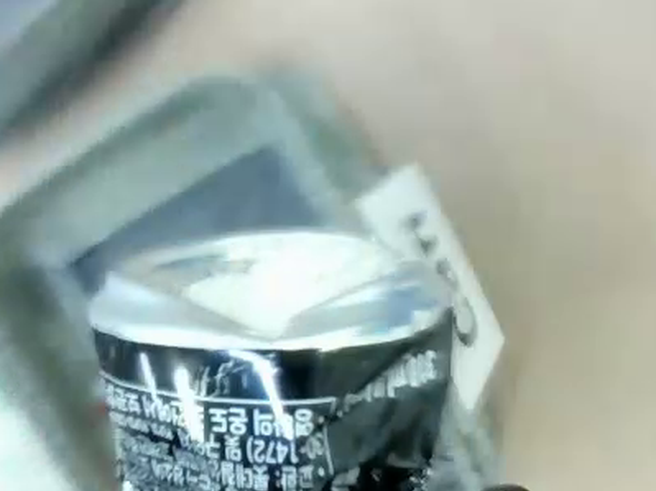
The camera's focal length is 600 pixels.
Q: Guess how far the black-silver can at (272, 445) is from the lens. Reply in plain English.
A: I'd estimate 85 mm.
Q: Depth difference? the spot at (0, 427) vs. the spot at (551, 245). Reply in plain English.
A: Roughly 214 mm.
Q: Distance from the spot at (198, 411) to the spot at (456, 252)? Reply in plain English.
A: The distance is about 245 mm.
